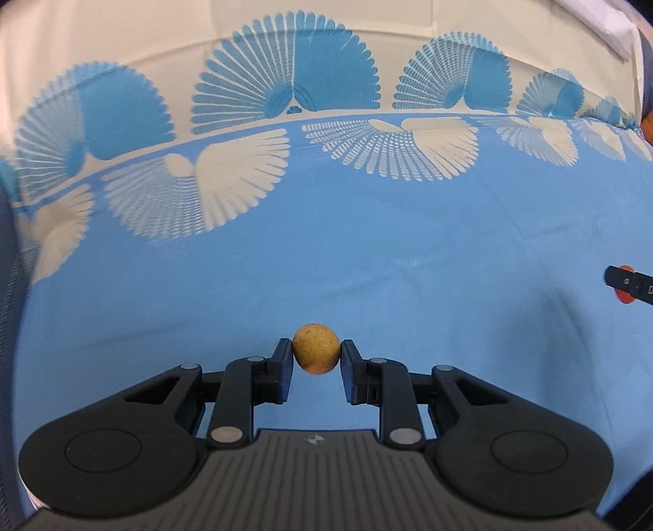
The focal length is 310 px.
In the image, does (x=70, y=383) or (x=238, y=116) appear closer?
(x=70, y=383)

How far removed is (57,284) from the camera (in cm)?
29.5

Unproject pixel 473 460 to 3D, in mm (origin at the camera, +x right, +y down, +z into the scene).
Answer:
(32, 38, 48)

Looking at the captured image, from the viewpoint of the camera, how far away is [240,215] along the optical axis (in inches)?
13.27

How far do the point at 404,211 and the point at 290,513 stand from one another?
331 millimetres

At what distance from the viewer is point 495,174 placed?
1.207 ft

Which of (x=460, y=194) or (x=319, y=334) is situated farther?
(x=460, y=194)

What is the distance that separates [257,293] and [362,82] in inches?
13.46

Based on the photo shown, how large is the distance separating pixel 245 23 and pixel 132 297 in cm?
36.2

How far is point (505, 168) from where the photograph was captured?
37.6cm

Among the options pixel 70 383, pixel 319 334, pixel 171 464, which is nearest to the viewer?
pixel 171 464

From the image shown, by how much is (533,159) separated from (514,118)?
0.432 feet

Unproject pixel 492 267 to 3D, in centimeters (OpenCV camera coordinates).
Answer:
(18.9, -0.6, 29.2)

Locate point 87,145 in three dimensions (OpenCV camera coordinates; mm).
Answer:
(-327, -180, 308)

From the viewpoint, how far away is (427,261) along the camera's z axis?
299 millimetres

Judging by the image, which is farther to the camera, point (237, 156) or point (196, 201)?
point (237, 156)

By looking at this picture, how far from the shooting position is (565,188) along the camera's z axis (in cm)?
36.0

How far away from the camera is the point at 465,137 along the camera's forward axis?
0.41 meters

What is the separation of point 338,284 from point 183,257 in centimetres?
17.2

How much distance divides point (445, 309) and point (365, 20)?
395 millimetres

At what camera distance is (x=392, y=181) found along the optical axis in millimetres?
359

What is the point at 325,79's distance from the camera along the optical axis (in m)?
0.37

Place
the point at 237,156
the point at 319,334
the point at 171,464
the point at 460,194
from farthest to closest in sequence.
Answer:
the point at 237,156
the point at 460,194
the point at 319,334
the point at 171,464
